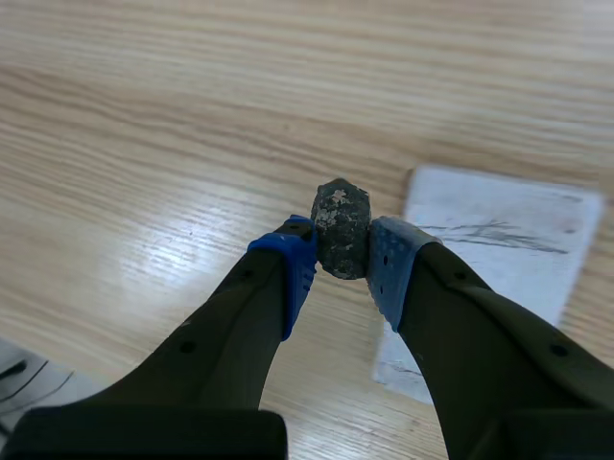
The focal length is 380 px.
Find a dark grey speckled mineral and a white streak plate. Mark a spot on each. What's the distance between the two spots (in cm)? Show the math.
Dark grey speckled mineral: at (342, 226), depth ≈ 13.8 cm
White streak plate: at (490, 257), depth ≈ 13.6 cm
Offset across the image ≈ 5.5 cm
Depth offset = 13.8 − 13.6 = 0.2 cm
Straight-line distance = √(offset across the image² + depth offset²) = √(5.5² + 0.2²) = 5.5 cm
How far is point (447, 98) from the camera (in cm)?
13.9
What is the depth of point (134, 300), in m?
0.23
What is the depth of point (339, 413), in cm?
19.8
